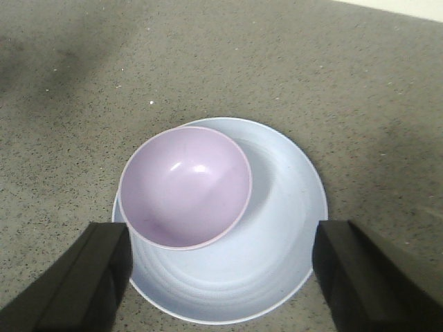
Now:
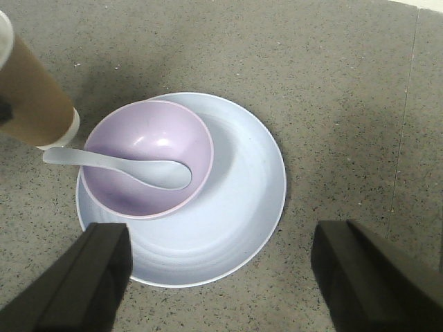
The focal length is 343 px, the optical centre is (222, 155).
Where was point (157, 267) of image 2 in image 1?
[189, 299]
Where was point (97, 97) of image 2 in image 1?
[137, 119]
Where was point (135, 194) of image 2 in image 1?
[170, 221]
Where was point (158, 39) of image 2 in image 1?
[198, 61]
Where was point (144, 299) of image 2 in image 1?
[174, 331]
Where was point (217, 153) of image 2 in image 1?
[253, 181]
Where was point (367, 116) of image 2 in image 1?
[417, 147]
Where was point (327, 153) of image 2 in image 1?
[371, 186]
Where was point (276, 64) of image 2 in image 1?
[318, 89]
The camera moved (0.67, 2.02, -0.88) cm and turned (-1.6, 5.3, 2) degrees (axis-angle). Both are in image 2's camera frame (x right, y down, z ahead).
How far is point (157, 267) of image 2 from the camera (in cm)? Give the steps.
Same point in image 1: (189, 299)
Lens distortion: small
With the camera's turn undone = (189, 299) rotated by (1.6, -5.3, -2) degrees = (162, 291)
Shift in y = 291 - 267 = 24 px
Pixels from centre = 291 - 155 = 136 px
Depth = (focal length × move down - pixels from centre × move ahead) / shift = (343 × 2.02 - 136 × (-0.88)) / 24 = (692.86 - (-119.68)) / 24 = 812.54 / 24 = 33.9 cm
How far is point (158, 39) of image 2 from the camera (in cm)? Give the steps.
Same point in image 1: (198, 61)
Lens distortion: small
With the camera's turn undone = (198, 61) rotated by (1.6, -5.3, -2) degrees = (162, 51)
Shift in y = 51 - 39 = 12 px
Pixels from centre = 51 - 155 = -104 px
Depth = (focal length × move down - pixels from centre × move ahead) / shift = (343 × 2.02 - (-104) × (-0.88)) / 12 = (692.86 - 91.52) / 12 = 601.34 / 12 = 50.1 cm
